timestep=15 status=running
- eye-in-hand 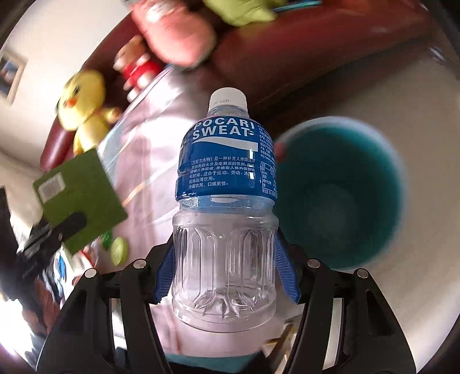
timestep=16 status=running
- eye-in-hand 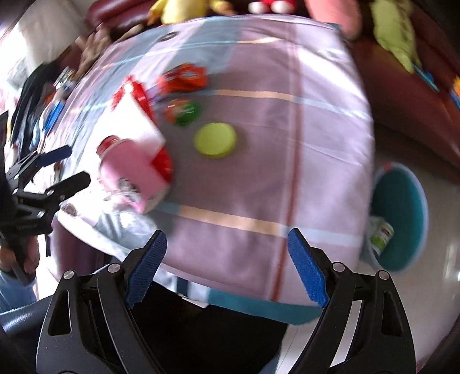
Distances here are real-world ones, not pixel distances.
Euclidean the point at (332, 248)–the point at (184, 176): 0.217 meters.
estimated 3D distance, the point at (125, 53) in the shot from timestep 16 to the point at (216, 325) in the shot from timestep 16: 0.837 meters.
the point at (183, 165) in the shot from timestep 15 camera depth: 0.105 meters.
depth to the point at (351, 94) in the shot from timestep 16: 0.227 meters.
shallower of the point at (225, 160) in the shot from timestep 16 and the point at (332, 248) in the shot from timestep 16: The point at (332, 248) in the shot from timestep 16.
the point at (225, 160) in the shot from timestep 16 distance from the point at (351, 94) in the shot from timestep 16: 0.262 meters.
